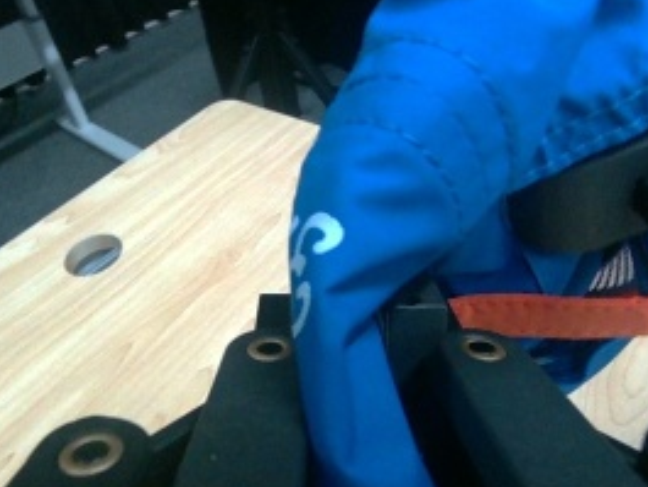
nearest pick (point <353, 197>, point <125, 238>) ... Point <353, 197>
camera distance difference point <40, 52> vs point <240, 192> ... 107.4 cm
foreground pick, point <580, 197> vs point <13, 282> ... Point <580, 197>
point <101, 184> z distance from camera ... 51.3 cm
